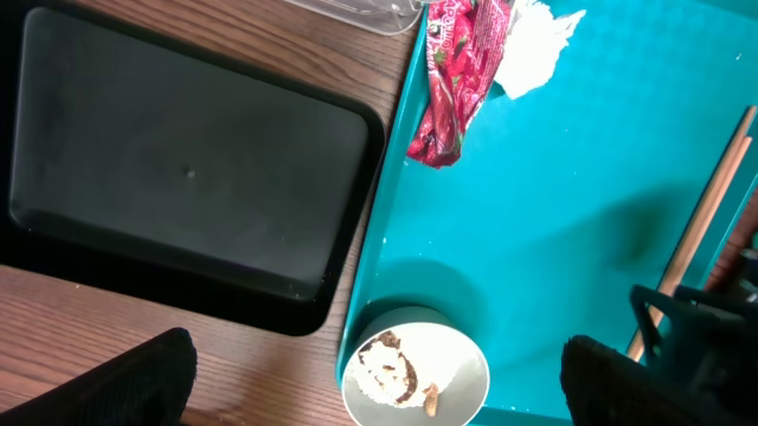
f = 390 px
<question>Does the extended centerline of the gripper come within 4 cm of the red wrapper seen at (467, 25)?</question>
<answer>nope</answer>
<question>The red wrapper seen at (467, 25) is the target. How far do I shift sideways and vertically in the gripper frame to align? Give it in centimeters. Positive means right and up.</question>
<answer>+6, +7</answer>
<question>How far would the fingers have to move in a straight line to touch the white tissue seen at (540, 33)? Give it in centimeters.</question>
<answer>24</answer>
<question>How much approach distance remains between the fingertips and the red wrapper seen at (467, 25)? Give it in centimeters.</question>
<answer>21</answer>
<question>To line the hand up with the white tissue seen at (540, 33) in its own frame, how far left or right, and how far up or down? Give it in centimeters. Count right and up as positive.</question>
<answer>+11, +7</answer>
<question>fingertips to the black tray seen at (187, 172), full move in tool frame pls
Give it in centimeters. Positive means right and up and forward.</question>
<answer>-15, -3, +21</answer>
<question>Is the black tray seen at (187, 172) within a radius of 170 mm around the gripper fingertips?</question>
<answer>nope</answer>
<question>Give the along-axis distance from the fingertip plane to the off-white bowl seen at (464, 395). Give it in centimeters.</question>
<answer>16</answer>
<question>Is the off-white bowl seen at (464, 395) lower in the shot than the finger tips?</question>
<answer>yep</answer>
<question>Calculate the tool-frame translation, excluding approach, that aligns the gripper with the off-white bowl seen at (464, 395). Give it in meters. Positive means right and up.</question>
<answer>+0.08, -0.22</answer>
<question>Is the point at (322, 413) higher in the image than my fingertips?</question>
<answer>nope</answer>
